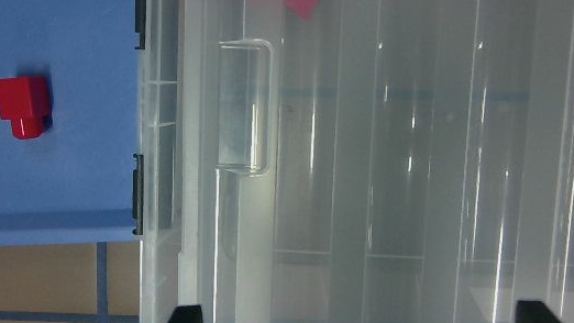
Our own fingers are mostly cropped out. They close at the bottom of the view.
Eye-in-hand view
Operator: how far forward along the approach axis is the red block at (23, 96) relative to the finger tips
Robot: Something like 30.7 centimetres.
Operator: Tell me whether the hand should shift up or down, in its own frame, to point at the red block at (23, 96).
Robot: It's up in the gripper's frame.
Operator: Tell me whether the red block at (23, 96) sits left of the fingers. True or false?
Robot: true
